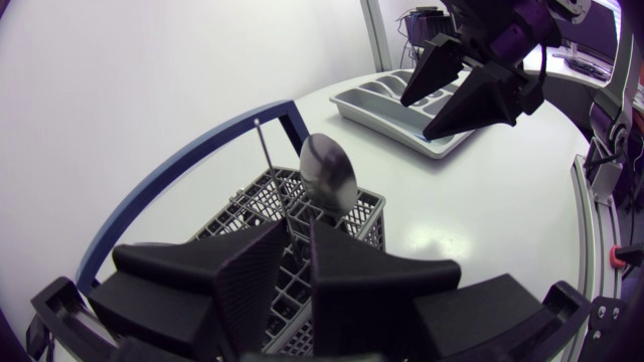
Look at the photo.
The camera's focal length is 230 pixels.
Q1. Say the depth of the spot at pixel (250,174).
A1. 508 mm.

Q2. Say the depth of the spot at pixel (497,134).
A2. 363 mm.

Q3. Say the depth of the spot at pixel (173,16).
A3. 471 mm.

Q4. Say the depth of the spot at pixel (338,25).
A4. 956 mm.

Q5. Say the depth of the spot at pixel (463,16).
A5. 135 mm.

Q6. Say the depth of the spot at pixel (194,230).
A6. 398 mm.

